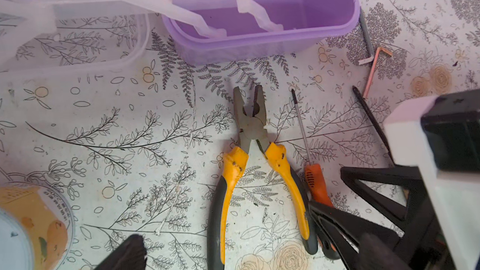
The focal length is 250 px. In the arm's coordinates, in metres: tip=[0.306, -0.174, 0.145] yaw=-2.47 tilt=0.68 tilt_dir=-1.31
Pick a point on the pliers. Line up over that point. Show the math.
Pliers: at (252, 124)
Spot straight below the gripper: (204, 191)
Offset right in the image ≈ 0.040 m
Offset up in the image ≈ 0.055 m
Image right, in the arm's axes = (cos(yaw), sin(yaw)) = (cos(-2.47), sin(-2.47)) = (-0.783, -0.622)
Image up, in the arm's axes = (-sin(yaw), cos(yaw)) = (0.622, -0.783)
Move = offset right · image right + offset up · image up = 0.040 · (-0.783, -0.622) + 0.055 · (0.622, -0.783) = (0.003, -0.068) m
New position = tip + move = (0.306, -0.174) + (0.003, -0.068) = (0.309, -0.242) m
Length of the move = √(0.003² + (-0.068)²) = 0.068 m
Already lined up (within 0.02 m)? 0.068 ≥ 0.02, so no
